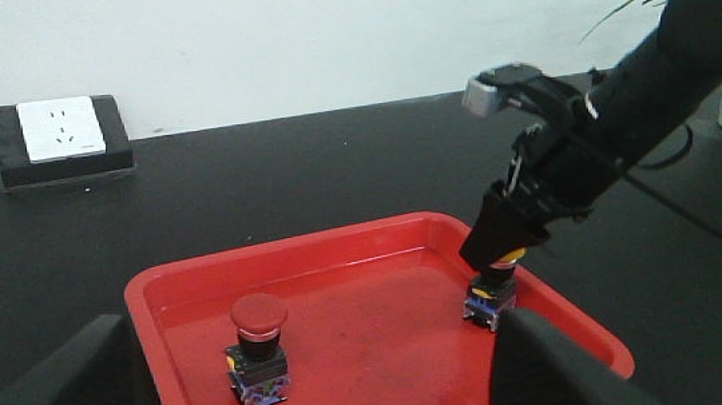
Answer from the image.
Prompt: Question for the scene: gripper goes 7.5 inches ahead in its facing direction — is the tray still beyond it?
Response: Yes

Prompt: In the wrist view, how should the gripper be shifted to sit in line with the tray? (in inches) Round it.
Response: 2 inches right, 9 inches down

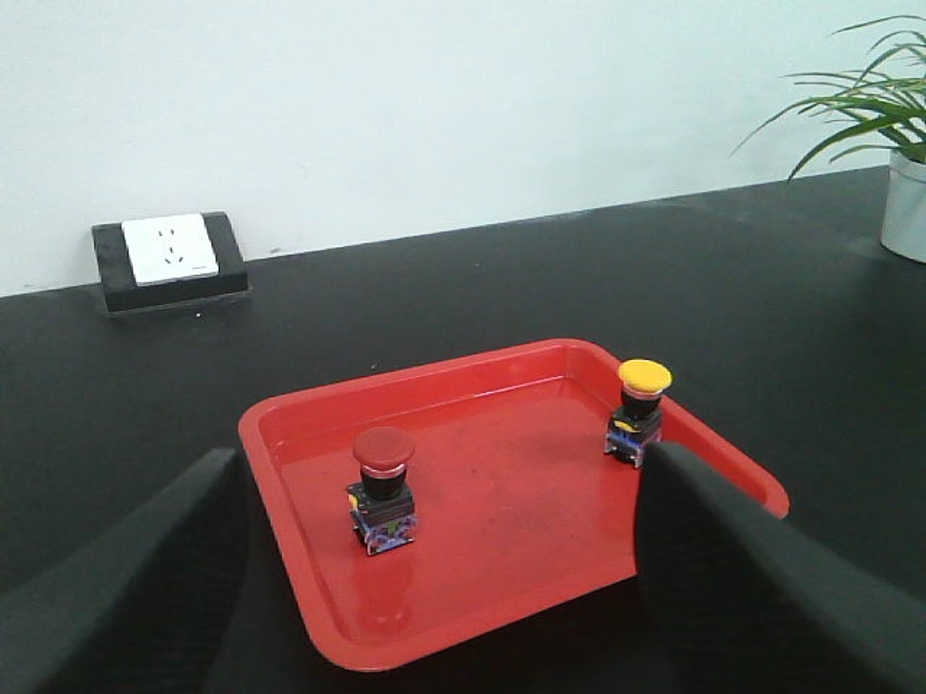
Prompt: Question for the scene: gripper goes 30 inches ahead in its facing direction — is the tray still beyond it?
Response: No

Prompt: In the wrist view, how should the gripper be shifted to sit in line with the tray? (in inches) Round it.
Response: 2 inches right, 9 inches down

